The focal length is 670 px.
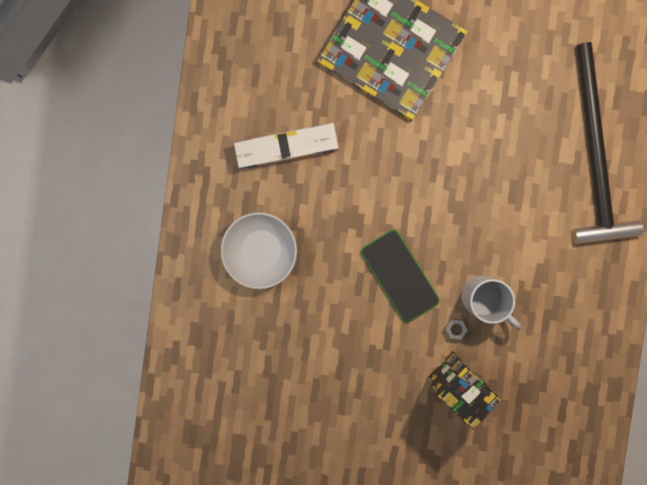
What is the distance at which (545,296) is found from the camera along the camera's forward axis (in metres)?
1.16

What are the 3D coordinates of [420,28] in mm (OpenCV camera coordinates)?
(165, -362, 1132)

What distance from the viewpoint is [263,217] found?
1142mm

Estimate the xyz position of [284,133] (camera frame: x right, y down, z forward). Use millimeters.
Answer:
(-66, -184, 1132)

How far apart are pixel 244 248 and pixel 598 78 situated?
0.68 meters

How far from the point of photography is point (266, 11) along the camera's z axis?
1161 millimetres

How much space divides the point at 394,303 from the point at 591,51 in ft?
1.76

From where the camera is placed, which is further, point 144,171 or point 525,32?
point 144,171

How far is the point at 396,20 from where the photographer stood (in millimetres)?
1133

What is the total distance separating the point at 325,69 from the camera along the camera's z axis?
1.16 meters

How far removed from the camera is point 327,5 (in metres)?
1.16

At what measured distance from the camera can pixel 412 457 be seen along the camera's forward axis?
117.1 cm

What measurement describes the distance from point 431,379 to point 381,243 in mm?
246

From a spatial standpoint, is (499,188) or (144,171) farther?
(144,171)

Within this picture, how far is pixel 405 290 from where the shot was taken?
1.16 m

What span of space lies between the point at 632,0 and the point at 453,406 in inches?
29.46

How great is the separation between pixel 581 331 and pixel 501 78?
0.46 metres

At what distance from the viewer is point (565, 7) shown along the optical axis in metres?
1.14

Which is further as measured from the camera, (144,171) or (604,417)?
(144,171)

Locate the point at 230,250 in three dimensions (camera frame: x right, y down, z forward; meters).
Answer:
(-0.161, 0.015, 1.154)

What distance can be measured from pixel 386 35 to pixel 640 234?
544 millimetres
